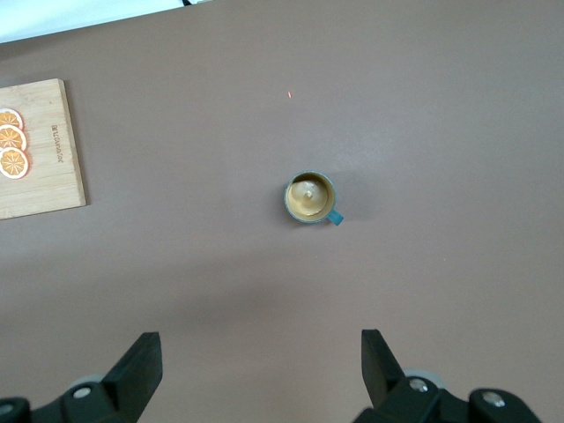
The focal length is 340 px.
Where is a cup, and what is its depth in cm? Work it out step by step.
Pixel: (310, 196)
Edge pixels: (302, 172), (317, 222)
Span in the image = sqrt((317 - 302)^2 + (222 - 172)^2) = 52 px
Real span ≈ 9.5 cm
Distance from the camera = focal length * real span / span in the image = 340 * 9.5 / 52 = 62.1 cm
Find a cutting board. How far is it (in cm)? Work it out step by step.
Pixel: (49, 187)
Edge pixels: (21, 84), (43, 212)
Span in the image = sqrt((43 - 21)^2 + (212 - 84)^2) = 130 px
Real span ≈ 24.1 cm
Distance from the camera = focal length * real span / span in the image = 340 * 24.1 / 130 = 63.0 cm
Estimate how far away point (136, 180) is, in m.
0.652
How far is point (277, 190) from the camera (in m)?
0.641
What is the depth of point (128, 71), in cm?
64.2
